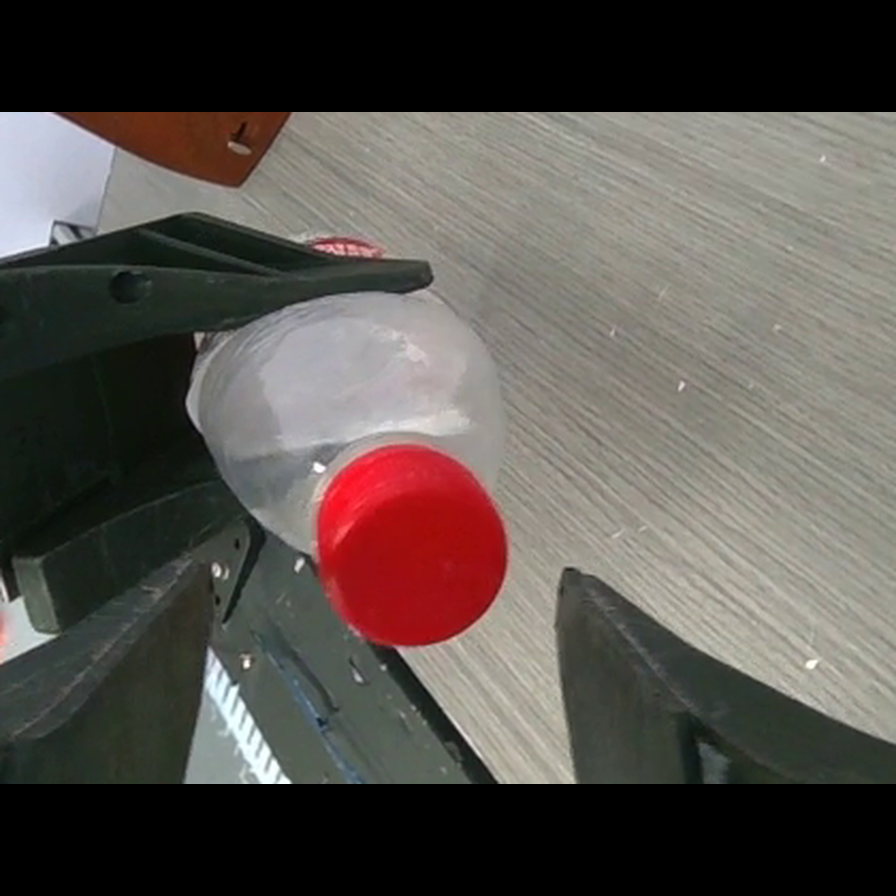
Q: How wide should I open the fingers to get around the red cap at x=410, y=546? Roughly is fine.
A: Approximately 3cm.
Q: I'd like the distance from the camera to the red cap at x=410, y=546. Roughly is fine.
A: Approximately 15cm.
